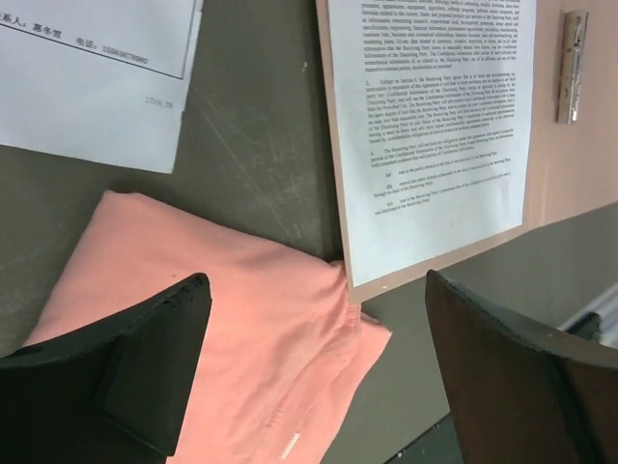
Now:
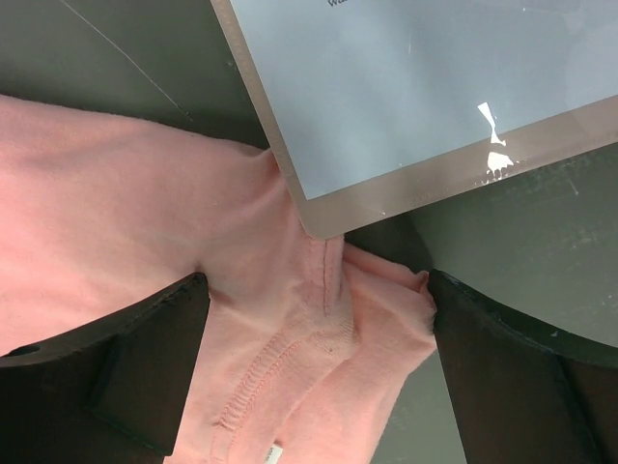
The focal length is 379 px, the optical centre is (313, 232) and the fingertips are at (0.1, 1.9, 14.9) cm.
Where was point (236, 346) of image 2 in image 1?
[290, 369]
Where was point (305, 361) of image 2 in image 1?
[325, 372]
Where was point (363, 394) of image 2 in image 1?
[348, 387]
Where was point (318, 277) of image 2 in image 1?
[350, 323]
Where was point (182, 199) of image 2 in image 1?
[299, 286]
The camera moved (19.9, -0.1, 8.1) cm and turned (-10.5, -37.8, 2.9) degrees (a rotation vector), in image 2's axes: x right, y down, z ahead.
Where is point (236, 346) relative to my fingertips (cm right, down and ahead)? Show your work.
In image 1: (290, 369)
Lens distortion: small
Without the rotation = (290, 369) rotated by (10.5, 37.8, -2.9) degrees = (573, 306)
Disparity in x = 573 - 236 = 337 px
Pixels from centre = 573 - 313 = 260 px
Depth = (focal length * move right - pixels from centre * move ahead) / disparity = (379 * 19.9 - 260 * 8.1) / 337 = (7542.1 - 2106) / 337 = 5436.1 / 337 = 16.1 cm
Right of the camera = (x - centre x) * depth / focal length = (236 - 313) * 16.1 / 379 = -3.3 cm
Down from the camera = (y - centre y) * depth / focal length = (346 - 232) * 16.1 / 379 = 4.8 cm
From the fingertips = (right, down, depth) - fingertips = (-3.3, 4.8, 16.1) - (0.1, 1.9, 14.9) = (-3.4, 2.9, 1.2) cm
Would the fingertips close on that exact spot? no
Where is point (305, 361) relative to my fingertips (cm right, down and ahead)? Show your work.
In image 1: (325, 372)
Lens distortion: small
Without the rotation = (325, 372) rotated by (10.5, 37.8, -2.9) degrees = (625, 315)
Disparity in x = 625 - 305 = 320 px
Pixels from centre = 625 - 313 = 312 px
Depth = (focal length * move right - pixels from centre * move ahead) / disparity = (379 * 19.9 - 312 * 8.1) / 320 = (7542.1 - 2527.2) / 320 = 5014.9 / 320 = 15.7 cm
Right of the camera = (x - centre x) * depth / focal length = (305 - 313) * 15.7 / 379 = -0.3 cm
Down from the camera = (y - centre y) * depth / focal length = (361 - 232) * 15.7 / 379 = 5.3 cm
From the fingertips = (right, down, depth) - fingertips = (-0.3, 5.3, 15.7) - (0.1, 1.9, 14.9) = (-0.4, 3.4, 0.8) cm
Would the fingertips close on that exact spot? no
